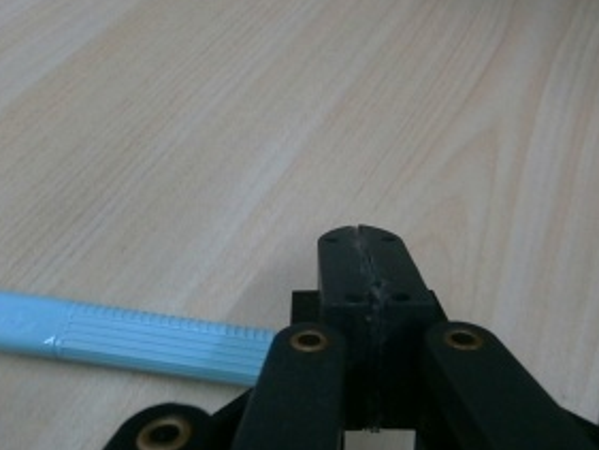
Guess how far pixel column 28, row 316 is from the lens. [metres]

approximately 0.102 m

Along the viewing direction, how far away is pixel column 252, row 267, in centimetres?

approximately 11.7 cm

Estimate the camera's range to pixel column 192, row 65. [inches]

approximately 6.0 in

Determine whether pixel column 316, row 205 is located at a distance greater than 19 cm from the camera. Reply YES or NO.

NO

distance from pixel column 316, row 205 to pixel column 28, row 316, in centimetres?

approximately 7.2 cm

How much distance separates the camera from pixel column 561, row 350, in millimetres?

approximately 110 mm

